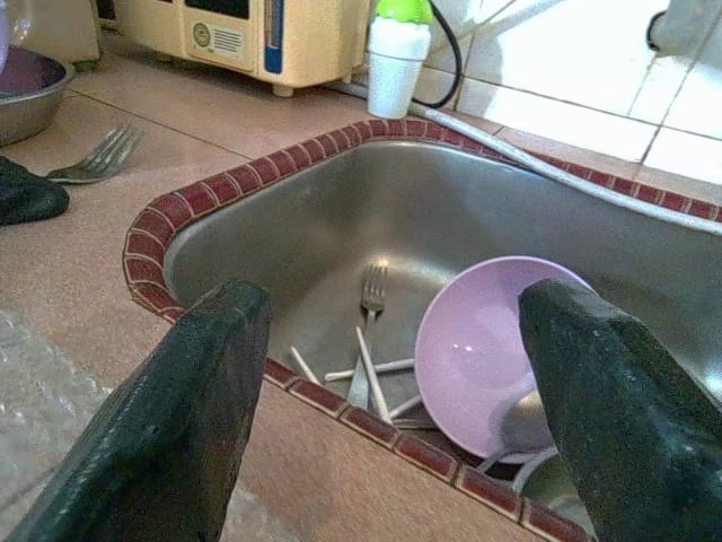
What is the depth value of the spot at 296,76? roughly 387 millimetres
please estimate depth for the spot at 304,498 roughly 120 millimetres
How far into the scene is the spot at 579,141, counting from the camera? roughly 447 millimetres
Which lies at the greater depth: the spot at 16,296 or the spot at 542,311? the spot at 16,296
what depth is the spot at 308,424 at roughly 141 millimetres
